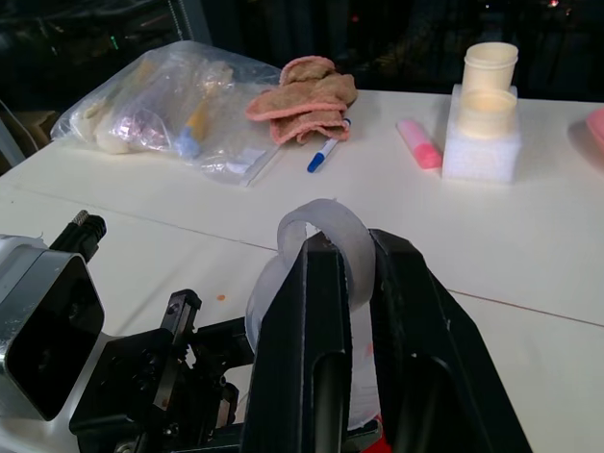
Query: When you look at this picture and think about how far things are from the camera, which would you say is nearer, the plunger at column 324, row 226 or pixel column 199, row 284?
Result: The plunger at column 324, row 226, by the look of it.
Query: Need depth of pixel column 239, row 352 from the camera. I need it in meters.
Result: Depth: 0.170 metres.
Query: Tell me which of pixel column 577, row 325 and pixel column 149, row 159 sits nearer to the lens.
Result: Pixel column 577, row 325.
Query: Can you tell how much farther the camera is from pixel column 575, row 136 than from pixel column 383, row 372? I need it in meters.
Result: by 0.416 metres
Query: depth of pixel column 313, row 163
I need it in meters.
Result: Looks like 0.499 metres.
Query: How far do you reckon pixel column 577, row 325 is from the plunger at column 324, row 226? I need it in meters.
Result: Best guess: 0.311 metres.
